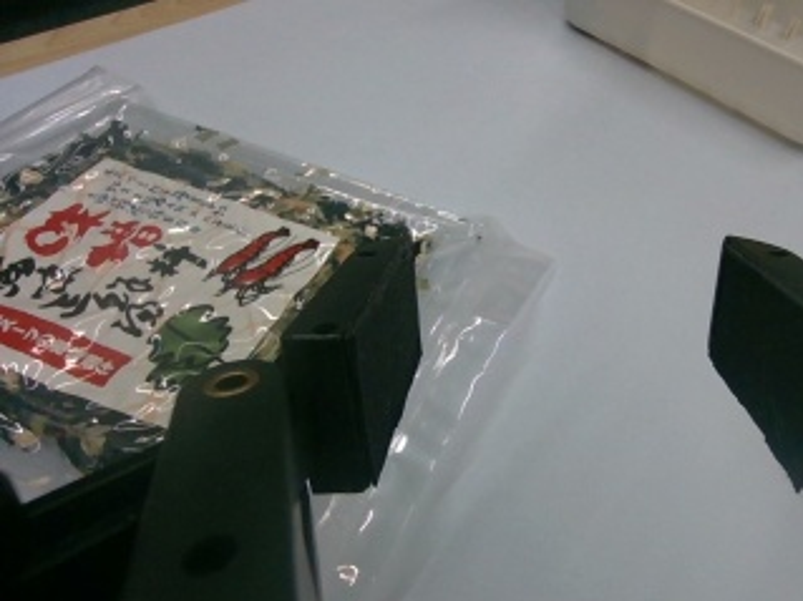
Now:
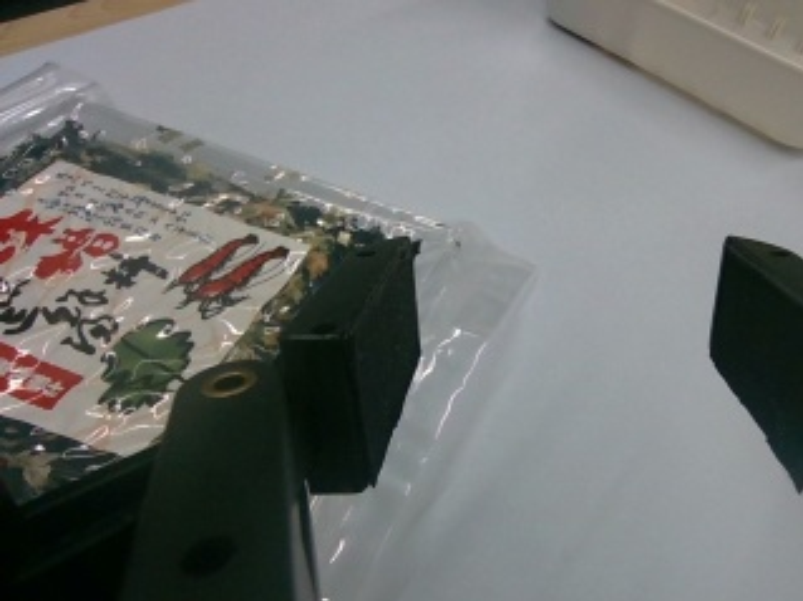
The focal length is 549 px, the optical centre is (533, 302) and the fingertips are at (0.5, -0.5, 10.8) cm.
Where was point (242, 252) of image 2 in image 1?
[275, 244]
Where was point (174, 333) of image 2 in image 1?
[214, 318]
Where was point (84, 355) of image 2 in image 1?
[132, 337]
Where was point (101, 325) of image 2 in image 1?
[147, 310]
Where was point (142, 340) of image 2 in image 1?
[184, 324]
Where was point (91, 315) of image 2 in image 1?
[138, 301]
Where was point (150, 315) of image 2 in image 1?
[192, 301]
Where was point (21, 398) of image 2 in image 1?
[76, 375]
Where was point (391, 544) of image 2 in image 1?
[416, 517]
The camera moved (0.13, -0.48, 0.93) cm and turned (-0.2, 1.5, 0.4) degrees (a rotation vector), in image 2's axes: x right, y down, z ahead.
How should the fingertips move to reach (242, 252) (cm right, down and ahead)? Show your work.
In image 1: (275, 244)
Lens distortion: small
Corrected for the turn = (275, 244) rotated by (0.2, -1.5, -0.4) degrees = (257, 243)
Disparity in x = 257 - 242 = 15 px
Pixels from centre = 257 - 533 = -276 px
Depth = (focal length * move right - pixels from centre * move ahead) / disparity = (549 * 0.13 - (-276) * 0.93) / 15 = (71.37 - (-256.68)) / 15 = 328.05 / 15 = 21.9 cm
Right of the camera = (x - centre x) * depth / focal length = (242 - 533) * 21.9 / 549 = -11.6 cm
Down from the camera = (y - centre y) * depth / focal length = (252 - 302) * 21.9 / 549 = -2.0 cm
From the fingertips = (right, down, depth) - fingertips = (-11.6, -2.0, 21.9) - (0.5, -0.5, 10.8) = (-12.1, -1.5, 11.1) cm
Between the fingers? no
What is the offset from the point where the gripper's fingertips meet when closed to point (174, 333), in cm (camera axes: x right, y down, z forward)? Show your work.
In image 1: (214, 318)
Lens distortion: small
Corrected for the turn = (214, 318) rotated by (0.2, -1.5, -0.4) degrees = (195, 319)
Disparity in x = 195 - 174 = 21 px
Pixels from centre = 195 - 533 = -338 px
Depth = (focal length * move right - pixels from centre * move ahead) / disparity = (549 * 0.13 - (-338) * 0.93) / 21 = (71.37 - (-314.34)) / 21 = 385.71 / 21 = 18.4 cm
Right of the camera = (x - centre x) * depth / focal length = (174 - 533) * 18.4 / 549 = -12.0 cm
Down from the camera = (y - centre y) * depth / focal length = (333 - 302) * 18.4 / 549 = 1.0 cm
From the fingertips = (right, down, depth) - fingertips = (-12.0, 1.0, 18.4) - (0.5, -0.5, 10.8) = (-12.5, 1.5, 7.6) cm
Between the fingers? no
